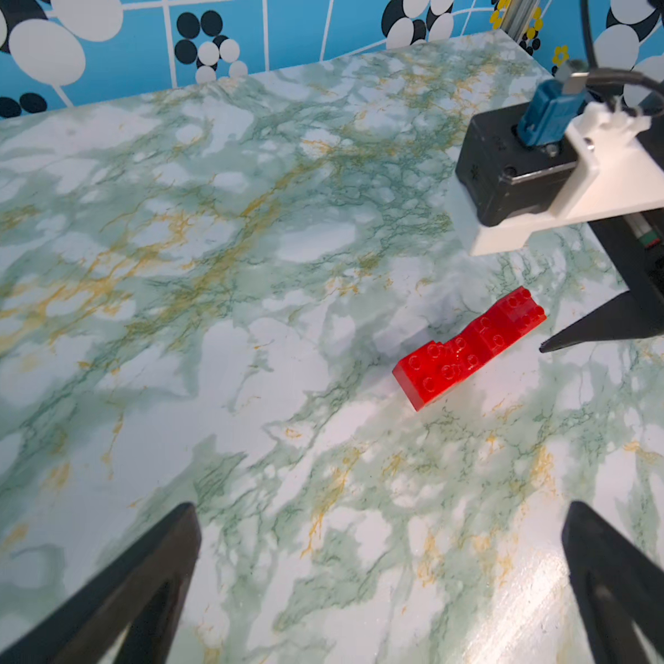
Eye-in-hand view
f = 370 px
Compared with the jaws, the lego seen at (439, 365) is off to the right.
From the look of it, the lego is 25.6 centimeters from the camera.
